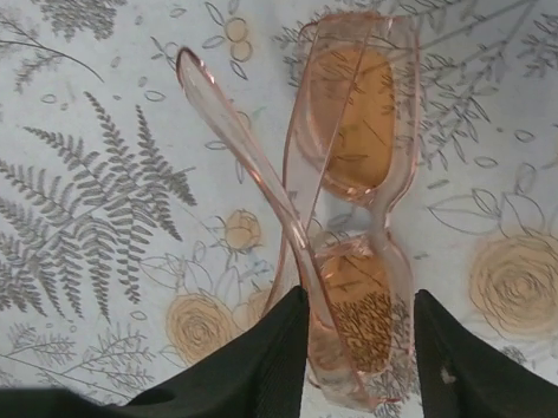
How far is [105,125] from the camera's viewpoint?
246mm

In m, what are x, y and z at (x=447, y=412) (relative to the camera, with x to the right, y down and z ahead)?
(0.029, 0.035, 0.082)

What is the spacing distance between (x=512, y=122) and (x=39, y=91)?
0.212 m

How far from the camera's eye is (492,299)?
177 millimetres

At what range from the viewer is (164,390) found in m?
0.083

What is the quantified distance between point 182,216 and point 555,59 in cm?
16.3

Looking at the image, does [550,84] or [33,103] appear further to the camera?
[33,103]

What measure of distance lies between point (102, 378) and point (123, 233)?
0.085 meters

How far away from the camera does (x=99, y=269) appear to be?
0.266 meters

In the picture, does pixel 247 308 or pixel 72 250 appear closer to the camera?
pixel 247 308

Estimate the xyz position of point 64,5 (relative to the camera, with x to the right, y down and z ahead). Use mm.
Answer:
(-90, -88, 243)

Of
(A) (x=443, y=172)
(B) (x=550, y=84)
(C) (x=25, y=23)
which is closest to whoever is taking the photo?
(B) (x=550, y=84)

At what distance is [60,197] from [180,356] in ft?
0.316

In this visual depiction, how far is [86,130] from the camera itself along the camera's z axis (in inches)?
9.92

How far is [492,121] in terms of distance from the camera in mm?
167

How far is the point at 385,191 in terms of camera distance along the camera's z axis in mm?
190

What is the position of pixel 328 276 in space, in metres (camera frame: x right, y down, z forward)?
(0.021, 0.028, 0.206)

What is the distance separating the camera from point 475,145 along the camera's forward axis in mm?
171

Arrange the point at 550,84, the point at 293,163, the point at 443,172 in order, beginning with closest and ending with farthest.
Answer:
the point at 550,84, the point at 443,172, the point at 293,163

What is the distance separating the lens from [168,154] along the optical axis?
0.233 meters

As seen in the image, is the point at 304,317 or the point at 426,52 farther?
the point at 426,52

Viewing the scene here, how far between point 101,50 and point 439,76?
14.8cm

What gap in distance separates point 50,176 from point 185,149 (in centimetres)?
8.1
